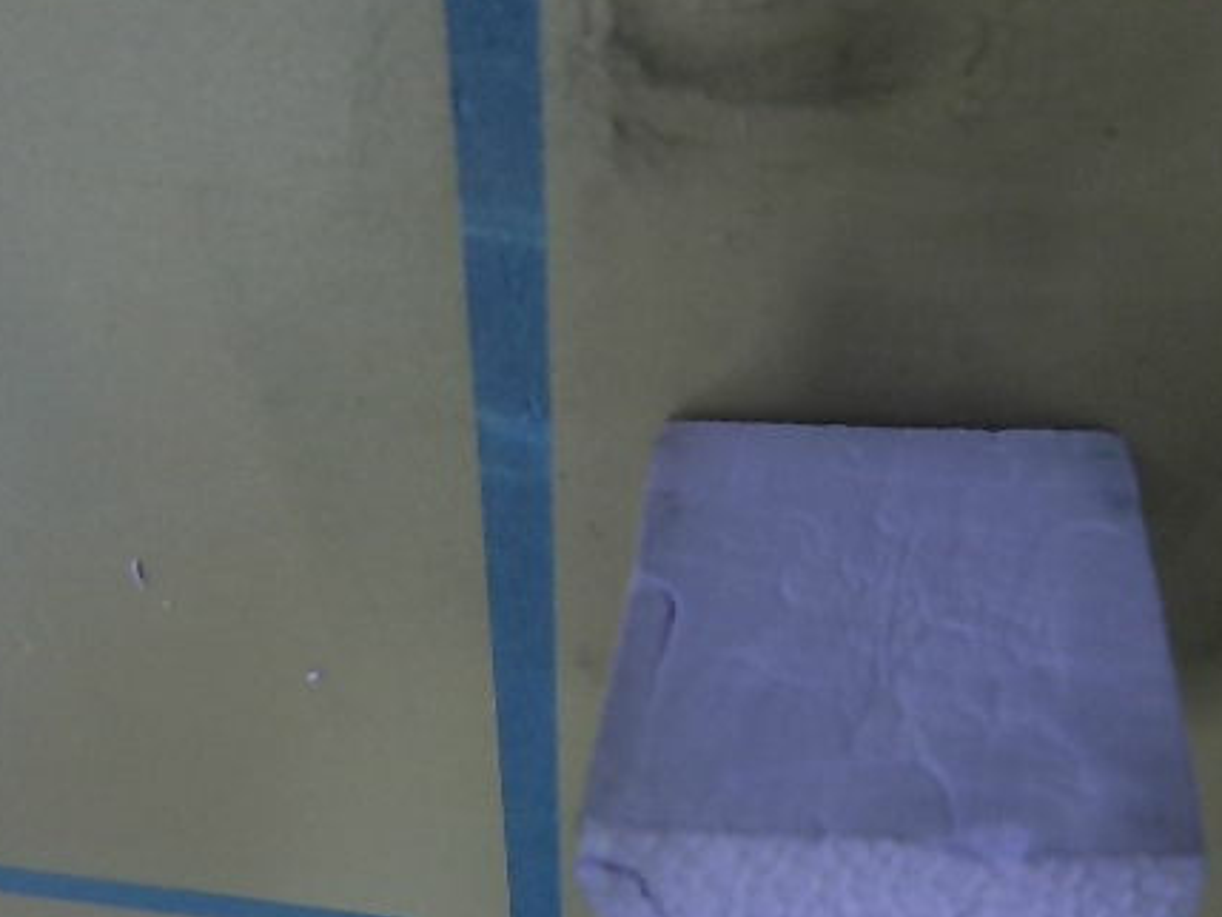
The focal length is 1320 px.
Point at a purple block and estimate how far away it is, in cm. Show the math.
Position in the image: (895, 747)
Endpoints: (593, 749), (1195, 792)
Size in the image = sqrt((1195 - 593)^2 + (792 - 749)^2) = 604 px
Physical size: about 5.8 cm
Distance from the camera = focal length * physical size / size in the image = 1320 * 5.8 / 604 = 12.7 cm
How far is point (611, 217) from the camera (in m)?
0.155
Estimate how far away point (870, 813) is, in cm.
12.3
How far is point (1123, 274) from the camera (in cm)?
15.3
